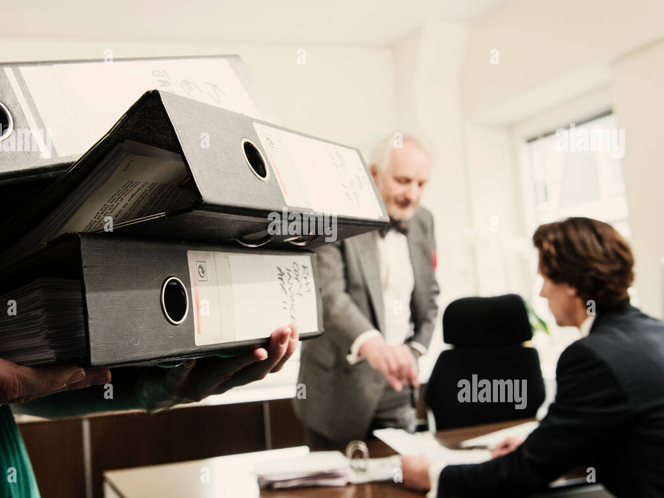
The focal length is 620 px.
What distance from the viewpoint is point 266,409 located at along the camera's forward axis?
3276 mm

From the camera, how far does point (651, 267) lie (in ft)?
9.43

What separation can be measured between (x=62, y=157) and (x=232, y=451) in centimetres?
312

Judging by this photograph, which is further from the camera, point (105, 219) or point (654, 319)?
point (654, 319)

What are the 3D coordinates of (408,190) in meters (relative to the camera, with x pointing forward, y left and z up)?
(2.08, -0.25, 0.20)

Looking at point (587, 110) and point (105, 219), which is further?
point (587, 110)

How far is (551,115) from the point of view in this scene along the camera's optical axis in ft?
12.1

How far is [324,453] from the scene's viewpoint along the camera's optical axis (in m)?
1.49

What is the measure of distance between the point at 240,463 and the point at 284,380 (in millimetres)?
2090

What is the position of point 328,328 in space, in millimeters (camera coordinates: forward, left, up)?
(1837, 11, -236)

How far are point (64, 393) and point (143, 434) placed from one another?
8.85 feet

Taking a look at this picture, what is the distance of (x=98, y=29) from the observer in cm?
334

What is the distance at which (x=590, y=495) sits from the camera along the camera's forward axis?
1.32 metres

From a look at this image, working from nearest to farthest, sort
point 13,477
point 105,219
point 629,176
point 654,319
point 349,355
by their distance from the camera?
point 105,219 < point 13,477 < point 654,319 < point 349,355 < point 629,176

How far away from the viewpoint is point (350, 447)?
1.39 metres

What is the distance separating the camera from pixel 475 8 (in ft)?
11.9

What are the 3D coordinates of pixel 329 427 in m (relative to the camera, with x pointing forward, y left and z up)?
(1.85, 0.01, -0.53)

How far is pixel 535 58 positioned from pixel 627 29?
22.1 inches

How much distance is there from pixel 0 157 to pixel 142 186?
68 mm

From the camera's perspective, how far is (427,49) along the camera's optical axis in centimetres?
380

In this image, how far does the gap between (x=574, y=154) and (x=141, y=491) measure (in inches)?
122

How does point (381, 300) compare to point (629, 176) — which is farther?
point (629, 176)

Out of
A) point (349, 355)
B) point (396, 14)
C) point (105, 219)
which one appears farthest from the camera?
point (396, 14)
